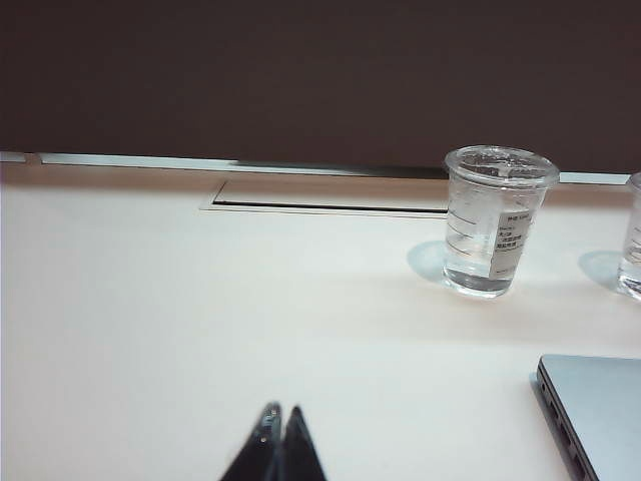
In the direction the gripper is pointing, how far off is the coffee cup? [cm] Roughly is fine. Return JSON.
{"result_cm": 28}
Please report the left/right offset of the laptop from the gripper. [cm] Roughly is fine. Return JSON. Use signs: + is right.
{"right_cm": 18}
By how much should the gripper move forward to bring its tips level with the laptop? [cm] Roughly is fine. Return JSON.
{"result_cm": 14}
